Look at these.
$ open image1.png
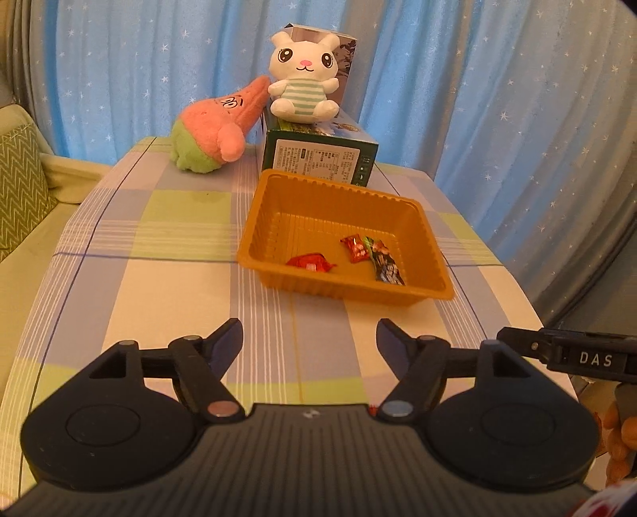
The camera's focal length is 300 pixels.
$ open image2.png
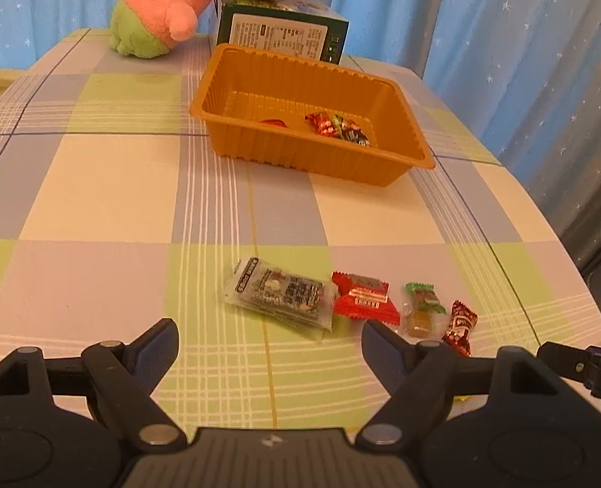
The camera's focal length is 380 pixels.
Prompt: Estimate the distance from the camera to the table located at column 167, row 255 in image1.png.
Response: 37.9 centimetres

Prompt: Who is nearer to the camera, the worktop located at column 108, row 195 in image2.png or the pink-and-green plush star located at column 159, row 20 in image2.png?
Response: The worktop

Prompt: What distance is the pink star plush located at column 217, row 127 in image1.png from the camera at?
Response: 49.6 centimetres

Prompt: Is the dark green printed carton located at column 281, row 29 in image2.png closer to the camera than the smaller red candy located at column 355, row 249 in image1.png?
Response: No

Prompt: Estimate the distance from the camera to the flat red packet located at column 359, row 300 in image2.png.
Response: 28.5 centimetres

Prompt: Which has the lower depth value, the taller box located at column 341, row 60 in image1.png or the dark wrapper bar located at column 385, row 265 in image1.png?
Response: The dark wrapper bar

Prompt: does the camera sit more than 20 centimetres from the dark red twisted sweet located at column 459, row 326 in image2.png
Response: Yes

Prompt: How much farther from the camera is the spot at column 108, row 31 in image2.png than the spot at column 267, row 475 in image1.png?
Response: 58.6 centimetres

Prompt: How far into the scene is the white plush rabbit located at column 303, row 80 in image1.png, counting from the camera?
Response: 44.7 centimetres

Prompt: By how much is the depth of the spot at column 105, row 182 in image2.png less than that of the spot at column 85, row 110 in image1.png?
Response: 46.5 centimetres

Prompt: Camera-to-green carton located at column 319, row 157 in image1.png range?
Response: 50.6 centimetres

